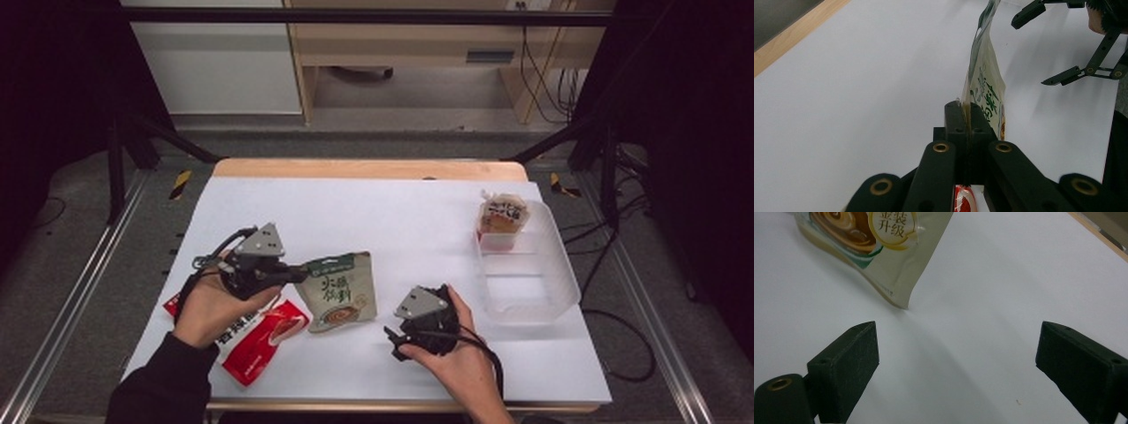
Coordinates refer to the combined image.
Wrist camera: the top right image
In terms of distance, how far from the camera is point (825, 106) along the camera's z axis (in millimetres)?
275

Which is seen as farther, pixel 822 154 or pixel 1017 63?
pixel 1017 63

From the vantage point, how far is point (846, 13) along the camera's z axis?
14.73 inches

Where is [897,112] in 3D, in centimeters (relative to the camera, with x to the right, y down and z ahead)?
(-6.0, 0.9, 26.4)

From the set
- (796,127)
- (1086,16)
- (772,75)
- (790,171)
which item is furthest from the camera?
(1086,16)

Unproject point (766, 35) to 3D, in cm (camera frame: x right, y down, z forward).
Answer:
(-114.7, -46.4, 125.5)

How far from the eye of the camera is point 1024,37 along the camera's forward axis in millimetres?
321

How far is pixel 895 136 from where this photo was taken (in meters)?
0.247

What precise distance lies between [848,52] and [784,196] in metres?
0.223

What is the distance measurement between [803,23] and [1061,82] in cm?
48.4

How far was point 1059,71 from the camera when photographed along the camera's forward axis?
11.17 inches

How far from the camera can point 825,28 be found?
35.6cm

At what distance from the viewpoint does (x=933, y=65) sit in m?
0.302

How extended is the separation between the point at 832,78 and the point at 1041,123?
0.311m

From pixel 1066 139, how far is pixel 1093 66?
90 mm

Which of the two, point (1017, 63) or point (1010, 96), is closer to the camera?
point (1010, 96)

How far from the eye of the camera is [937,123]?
0.831 feet
